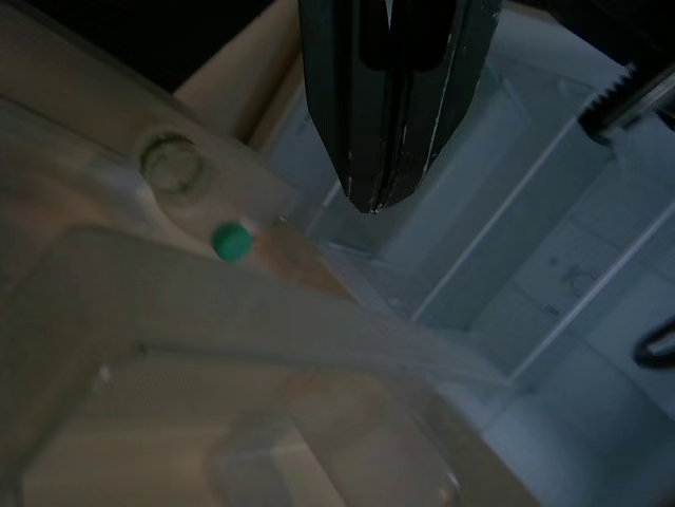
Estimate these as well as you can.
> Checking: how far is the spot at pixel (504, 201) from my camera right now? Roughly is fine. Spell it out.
six hundred fifty-four millimetres
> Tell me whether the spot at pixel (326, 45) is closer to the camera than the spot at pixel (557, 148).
yes
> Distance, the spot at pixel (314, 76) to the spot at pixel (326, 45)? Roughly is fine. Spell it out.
seven millimetres
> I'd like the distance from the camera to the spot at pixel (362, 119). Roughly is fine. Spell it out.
seventy-seven millimetres
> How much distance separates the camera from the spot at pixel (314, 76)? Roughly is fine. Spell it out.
seventy-three millimetres
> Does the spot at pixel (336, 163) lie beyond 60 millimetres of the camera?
yes
